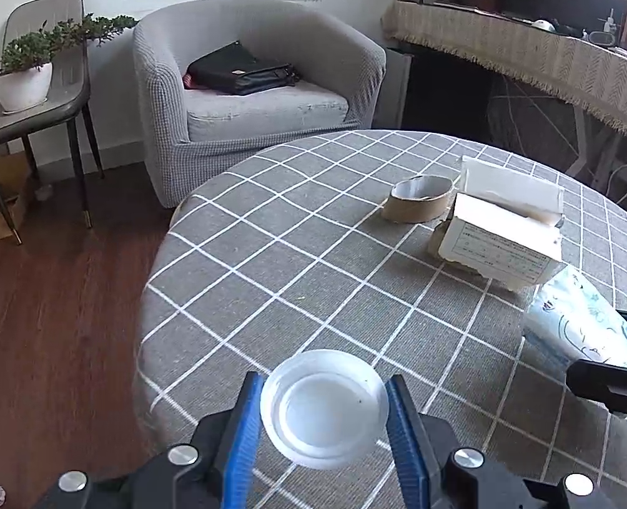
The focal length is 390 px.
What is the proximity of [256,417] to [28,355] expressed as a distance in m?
0.94

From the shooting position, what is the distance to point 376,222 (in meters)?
0.27

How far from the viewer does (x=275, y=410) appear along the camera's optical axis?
0.12 meters

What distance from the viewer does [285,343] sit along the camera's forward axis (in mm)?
180

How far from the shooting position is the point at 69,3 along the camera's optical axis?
972mm

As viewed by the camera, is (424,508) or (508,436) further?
(508,436)

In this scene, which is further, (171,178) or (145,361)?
(171,178)

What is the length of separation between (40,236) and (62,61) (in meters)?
0.64

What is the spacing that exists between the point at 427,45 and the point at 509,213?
137.8cm

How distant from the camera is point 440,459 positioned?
2.87 inches

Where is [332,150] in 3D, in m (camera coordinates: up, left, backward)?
(0.101, -0.018, -0.361)

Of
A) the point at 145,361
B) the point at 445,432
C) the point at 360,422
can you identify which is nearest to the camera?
the point at 445,432

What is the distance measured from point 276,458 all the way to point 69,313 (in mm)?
945

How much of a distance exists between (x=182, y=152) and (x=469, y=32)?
3.279ft

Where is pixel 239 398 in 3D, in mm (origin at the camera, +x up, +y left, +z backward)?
(-40, 21, -100)

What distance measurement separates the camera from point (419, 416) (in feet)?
0.29

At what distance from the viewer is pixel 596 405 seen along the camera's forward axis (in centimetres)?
15.1

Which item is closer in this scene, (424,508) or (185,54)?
(424,508)

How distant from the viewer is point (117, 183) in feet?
4.52

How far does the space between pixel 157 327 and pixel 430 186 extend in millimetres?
221

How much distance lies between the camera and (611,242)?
0.28m

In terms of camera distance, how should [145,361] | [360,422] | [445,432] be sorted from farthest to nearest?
[145,361] → [360,422] → [445,432]

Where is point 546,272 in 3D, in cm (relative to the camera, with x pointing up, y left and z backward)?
(-0.9, -14.2, -20.4)
